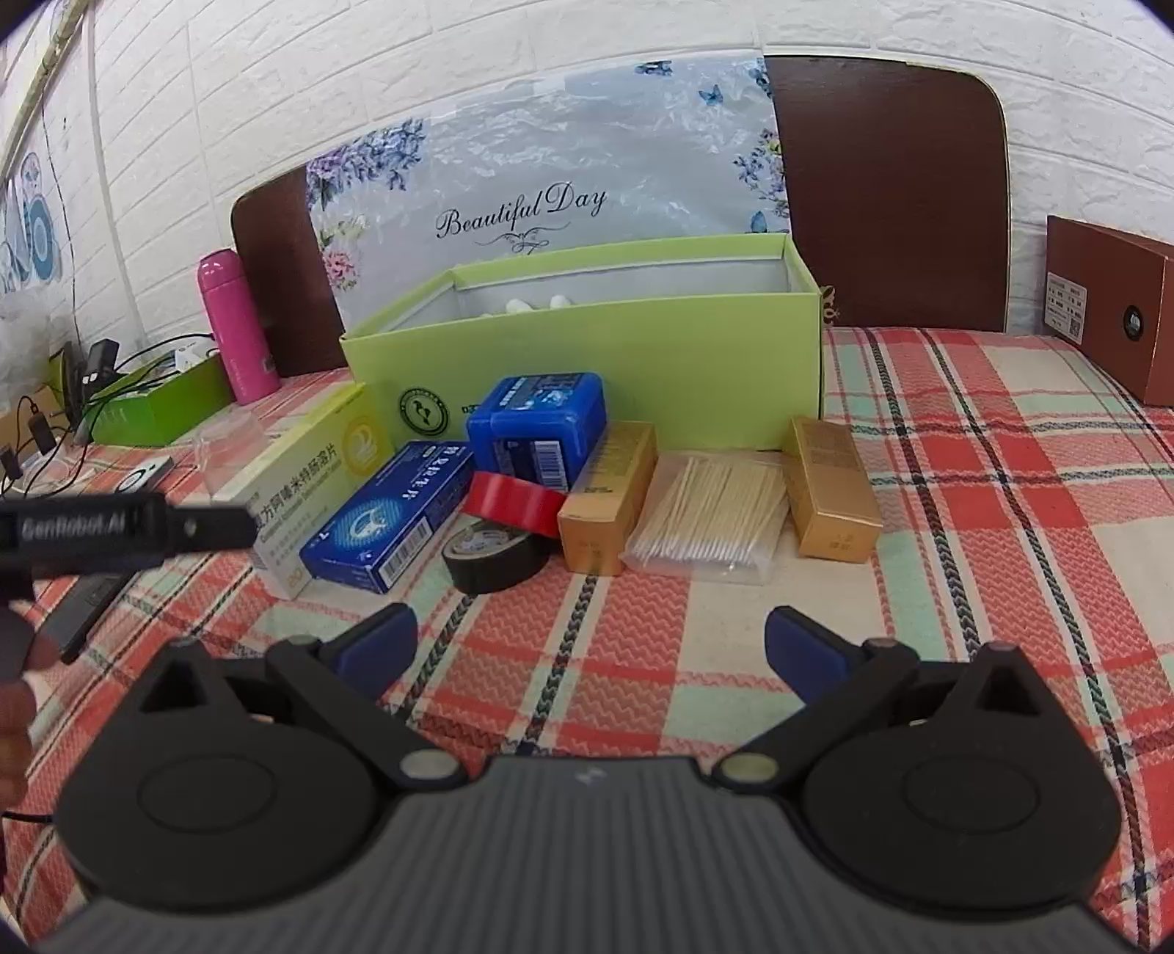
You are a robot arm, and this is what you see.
A gripper closing on the red tape roll needs an opening of about 20 millimetres.
Taking its longest dimension, the red tape roll measures about 40 millimetres.
The red tape roll located at (499, 498) lies at a distance from the green box located at (698, 336) of about 124 millimetres.
